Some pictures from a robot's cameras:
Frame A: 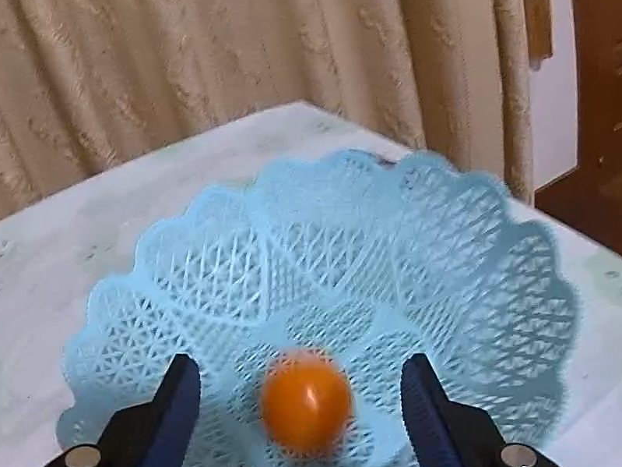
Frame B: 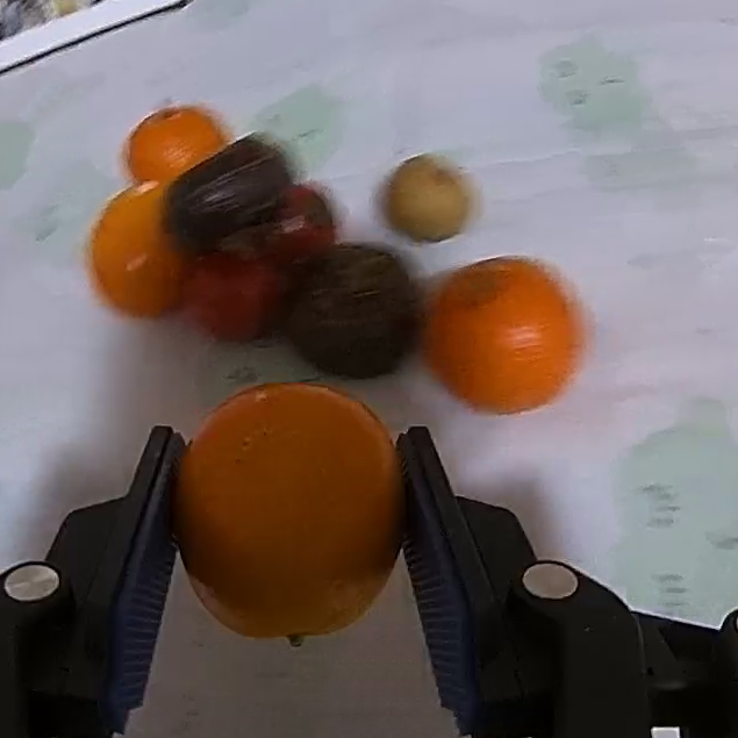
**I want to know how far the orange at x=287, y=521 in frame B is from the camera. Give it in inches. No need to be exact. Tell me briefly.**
4 inches.

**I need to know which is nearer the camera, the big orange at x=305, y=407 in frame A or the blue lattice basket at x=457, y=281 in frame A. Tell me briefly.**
The big orange, it seems.

